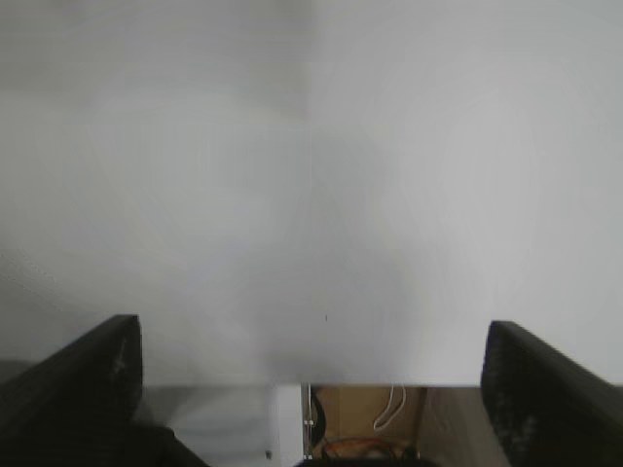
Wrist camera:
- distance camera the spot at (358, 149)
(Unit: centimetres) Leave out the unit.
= 24.4
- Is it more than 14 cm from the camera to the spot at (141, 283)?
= Yep.
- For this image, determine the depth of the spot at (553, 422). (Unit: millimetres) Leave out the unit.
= 93
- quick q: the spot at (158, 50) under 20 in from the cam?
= Yep.
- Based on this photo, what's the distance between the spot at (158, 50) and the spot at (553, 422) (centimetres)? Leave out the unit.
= 21.7
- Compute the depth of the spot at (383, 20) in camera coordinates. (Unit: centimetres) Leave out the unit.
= 22.4
